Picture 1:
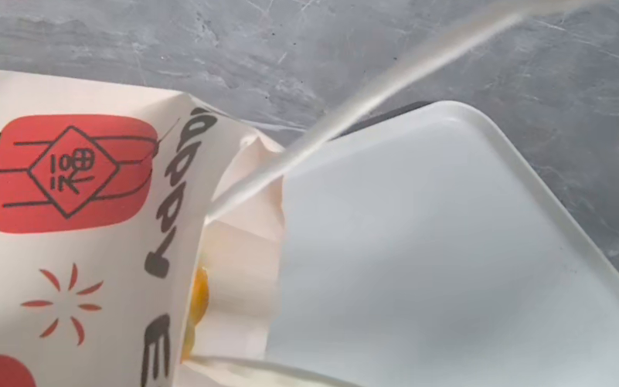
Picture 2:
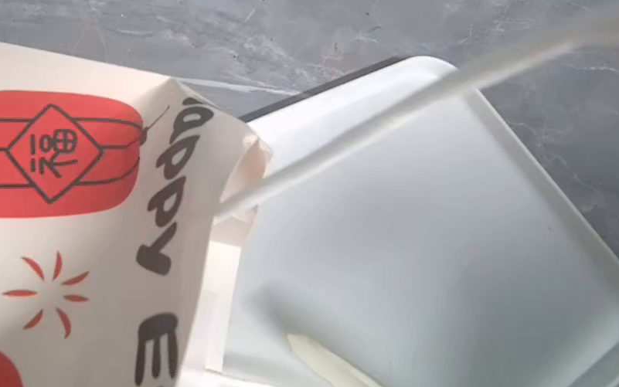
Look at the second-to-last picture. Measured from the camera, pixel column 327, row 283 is thirty-four centimetres away.
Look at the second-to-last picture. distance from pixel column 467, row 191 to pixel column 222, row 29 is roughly twenty-two centimetres
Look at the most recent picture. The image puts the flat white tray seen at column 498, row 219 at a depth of thirty-nine centimetres.
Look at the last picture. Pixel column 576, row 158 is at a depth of forty-five centimetres.
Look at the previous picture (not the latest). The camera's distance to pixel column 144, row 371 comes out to thirteen centimetres.
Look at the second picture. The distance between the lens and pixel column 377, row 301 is thirty-two centimetres.
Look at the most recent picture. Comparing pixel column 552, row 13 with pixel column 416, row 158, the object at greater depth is pixel column 552, row 13.
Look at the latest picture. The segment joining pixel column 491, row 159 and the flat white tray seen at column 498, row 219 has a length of five centimetres.
